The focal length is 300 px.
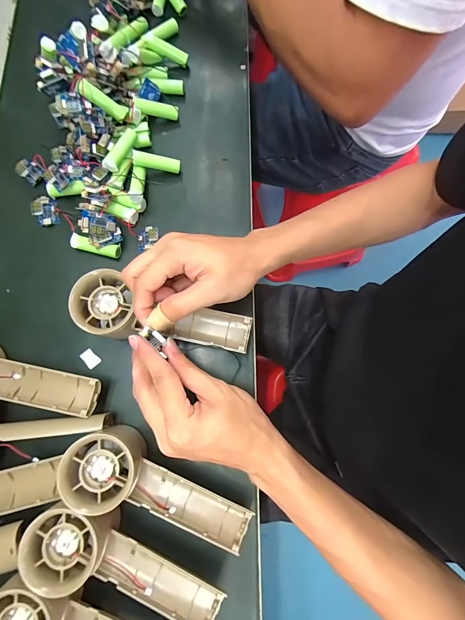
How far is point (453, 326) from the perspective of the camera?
0.910 feet

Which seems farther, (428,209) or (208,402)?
(428,209)

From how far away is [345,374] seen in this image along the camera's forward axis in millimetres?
408

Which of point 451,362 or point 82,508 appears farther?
point 451,362

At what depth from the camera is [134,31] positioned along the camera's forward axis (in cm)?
35.8

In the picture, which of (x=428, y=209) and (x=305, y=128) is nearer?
(x=428, y=209)

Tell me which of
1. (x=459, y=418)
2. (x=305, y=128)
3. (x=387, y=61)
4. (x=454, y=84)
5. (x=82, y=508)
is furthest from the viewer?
(x=305, y=128)

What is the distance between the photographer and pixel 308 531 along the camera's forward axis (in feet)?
0.79

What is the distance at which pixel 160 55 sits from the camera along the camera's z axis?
36.5cm

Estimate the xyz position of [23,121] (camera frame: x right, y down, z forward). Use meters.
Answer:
(-0.244, -0.220, 0.354)

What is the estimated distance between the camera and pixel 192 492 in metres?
0.26

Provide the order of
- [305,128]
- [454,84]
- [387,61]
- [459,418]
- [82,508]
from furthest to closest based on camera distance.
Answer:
[305,128]
[454,84]
[387,61]
[459,418]
[82,508]

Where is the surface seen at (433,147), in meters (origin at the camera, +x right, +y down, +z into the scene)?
(0.492, -0.399, 0.742)

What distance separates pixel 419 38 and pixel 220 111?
0.21m

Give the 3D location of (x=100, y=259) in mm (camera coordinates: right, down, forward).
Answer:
(-141, -54, 324)

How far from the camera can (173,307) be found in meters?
0.23

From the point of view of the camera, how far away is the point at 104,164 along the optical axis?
31.9 cm

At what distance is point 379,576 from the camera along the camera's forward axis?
0.753ft

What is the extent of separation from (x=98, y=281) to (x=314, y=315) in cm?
34.7

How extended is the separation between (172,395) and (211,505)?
0.12m

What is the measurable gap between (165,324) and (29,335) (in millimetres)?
167

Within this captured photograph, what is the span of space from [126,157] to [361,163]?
1.440 ft

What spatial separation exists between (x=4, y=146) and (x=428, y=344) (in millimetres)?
511
